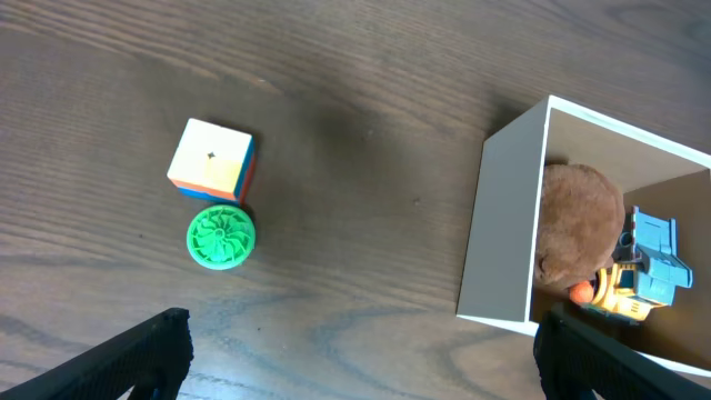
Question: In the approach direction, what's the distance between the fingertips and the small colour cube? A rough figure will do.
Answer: 7 inches or so.

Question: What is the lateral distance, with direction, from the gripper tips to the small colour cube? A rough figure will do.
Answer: For the small colour cube: 4 inches to the left.

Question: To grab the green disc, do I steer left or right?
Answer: Left!

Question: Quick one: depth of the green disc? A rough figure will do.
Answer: About 11 inches from the camera.

